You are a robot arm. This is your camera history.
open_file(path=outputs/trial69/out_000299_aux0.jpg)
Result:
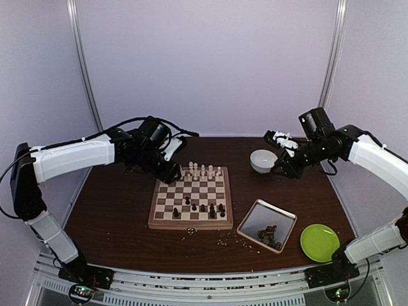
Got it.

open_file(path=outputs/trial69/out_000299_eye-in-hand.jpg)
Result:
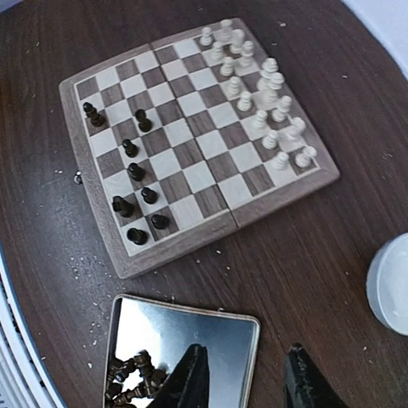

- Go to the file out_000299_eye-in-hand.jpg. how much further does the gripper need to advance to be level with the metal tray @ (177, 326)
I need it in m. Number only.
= 0.157
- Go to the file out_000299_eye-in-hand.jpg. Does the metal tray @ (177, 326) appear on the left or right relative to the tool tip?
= left
